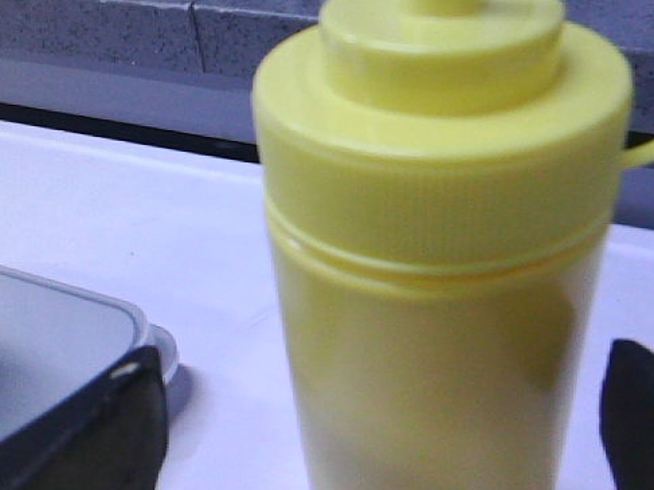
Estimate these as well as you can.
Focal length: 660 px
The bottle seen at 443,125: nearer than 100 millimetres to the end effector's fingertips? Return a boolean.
true
